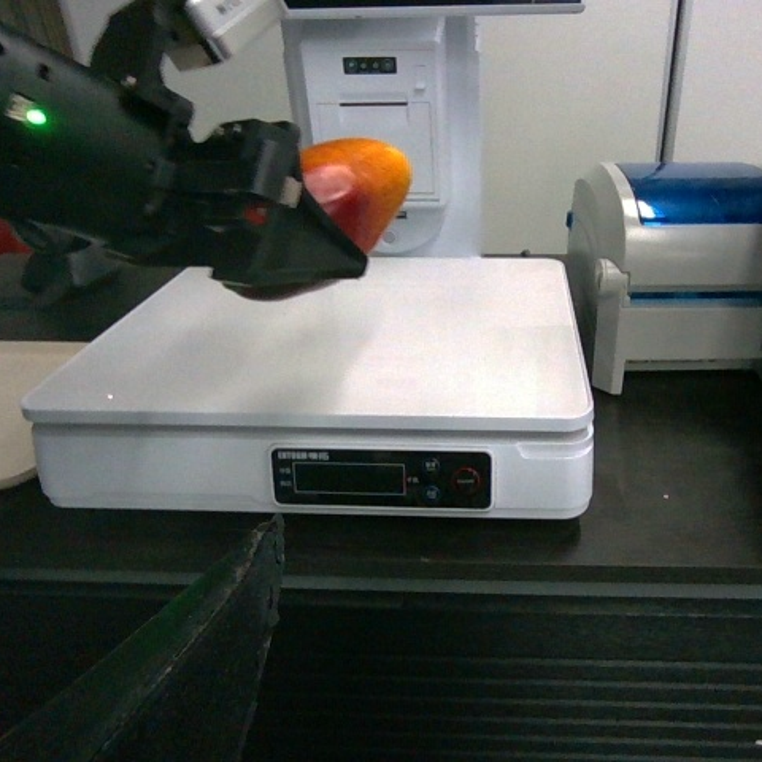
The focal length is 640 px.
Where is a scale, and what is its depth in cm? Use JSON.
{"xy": [359, 369], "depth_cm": 41.9}
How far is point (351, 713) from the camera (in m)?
0.461
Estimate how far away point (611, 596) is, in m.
0.399
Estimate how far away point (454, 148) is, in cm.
61.2
